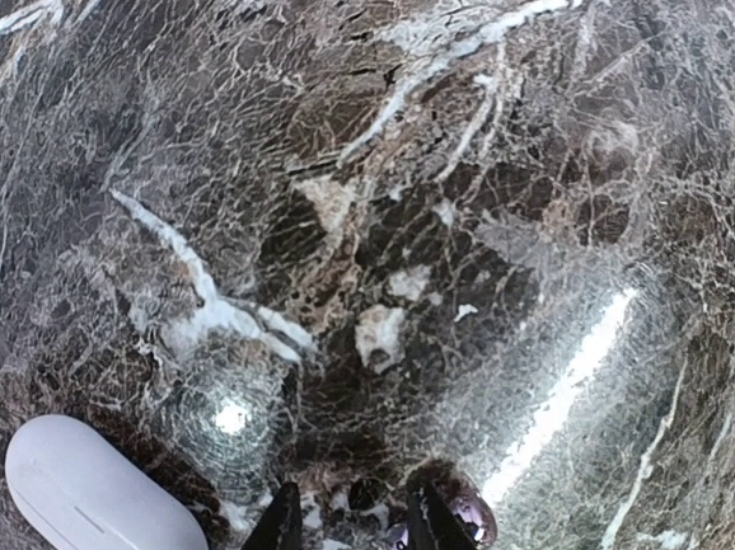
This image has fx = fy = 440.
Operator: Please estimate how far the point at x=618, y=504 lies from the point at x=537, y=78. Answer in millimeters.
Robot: 133 mm
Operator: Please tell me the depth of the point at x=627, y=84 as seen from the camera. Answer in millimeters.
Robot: 111 mm
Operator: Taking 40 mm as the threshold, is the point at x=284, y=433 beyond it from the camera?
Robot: yes
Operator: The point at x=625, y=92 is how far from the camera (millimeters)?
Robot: 111 mm
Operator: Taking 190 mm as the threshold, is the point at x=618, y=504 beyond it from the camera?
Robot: no
